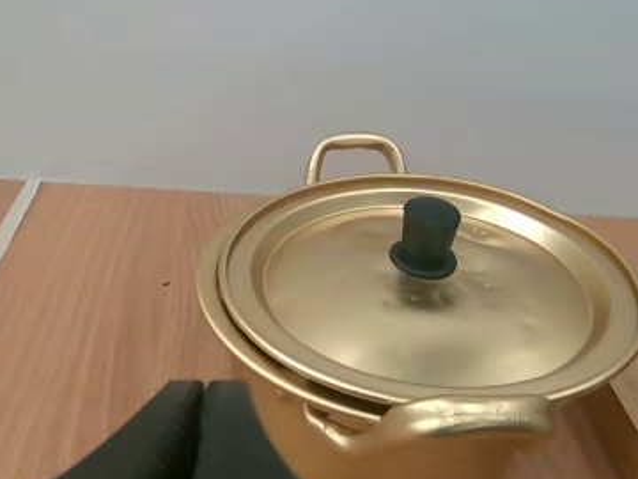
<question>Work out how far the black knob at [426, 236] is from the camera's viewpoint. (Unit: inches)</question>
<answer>10.6</answer>
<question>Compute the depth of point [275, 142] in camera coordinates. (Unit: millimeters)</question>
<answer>471</answer>
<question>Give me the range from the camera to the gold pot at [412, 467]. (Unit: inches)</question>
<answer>9.6</answer>
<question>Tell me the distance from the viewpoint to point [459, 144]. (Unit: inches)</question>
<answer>18.9</answer>
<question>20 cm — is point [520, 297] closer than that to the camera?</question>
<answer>No.</answer>
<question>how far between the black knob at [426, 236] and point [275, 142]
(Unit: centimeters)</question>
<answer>22.4</answer>
